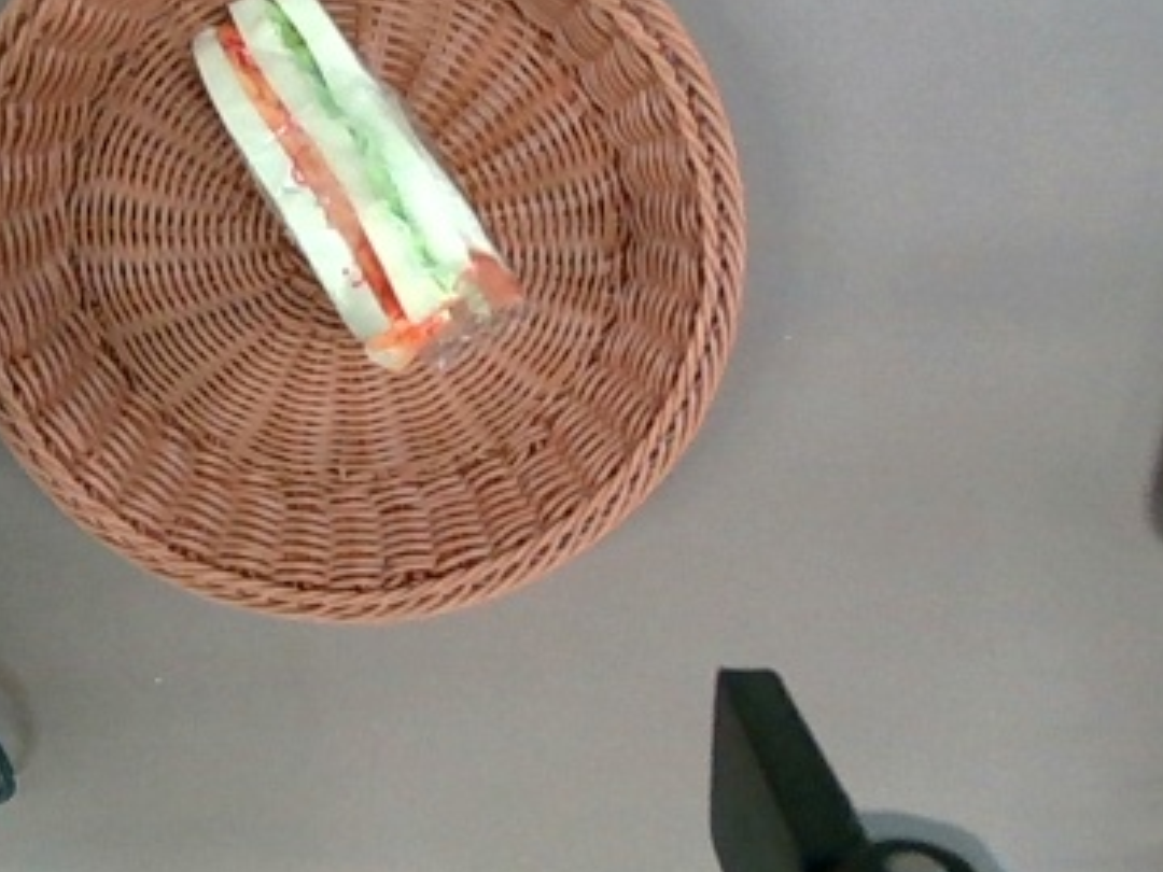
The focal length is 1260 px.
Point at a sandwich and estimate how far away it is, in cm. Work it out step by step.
Pixel: (398, 253)
Endpoints: (282, 216), (416, 127)
Span in the image = sqrt((416 - 282)**2 + (216 - 127)**2) = 161 px
Physical span ~ 5.3 cm
Depth = focal length * physical span / span in the image = 1260 * 5.3 / 161 = 41.5 cm
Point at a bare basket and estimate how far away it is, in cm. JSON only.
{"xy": [163, 366], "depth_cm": 51.4}
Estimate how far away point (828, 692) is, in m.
0.577
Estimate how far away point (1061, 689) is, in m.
0.577
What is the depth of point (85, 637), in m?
0.568
